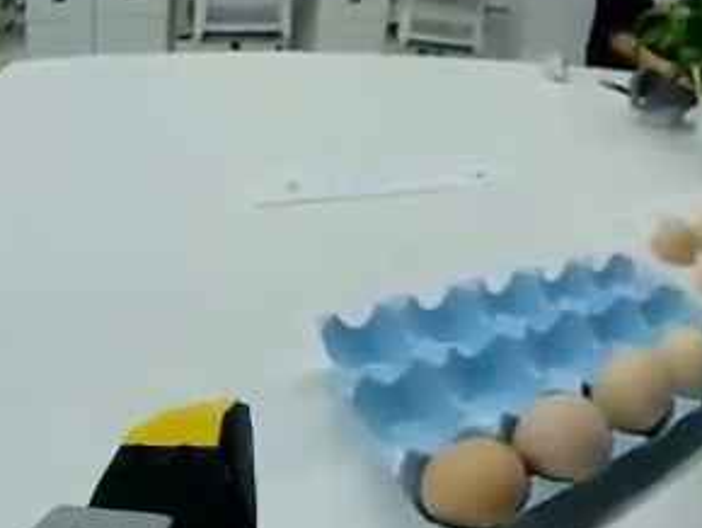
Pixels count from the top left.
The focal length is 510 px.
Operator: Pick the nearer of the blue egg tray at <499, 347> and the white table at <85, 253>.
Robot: The blue egg tray
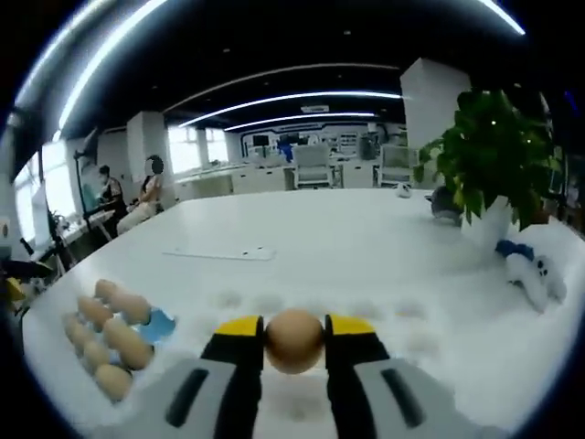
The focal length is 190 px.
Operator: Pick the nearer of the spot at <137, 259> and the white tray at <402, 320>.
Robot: The white tray at <402, 320>
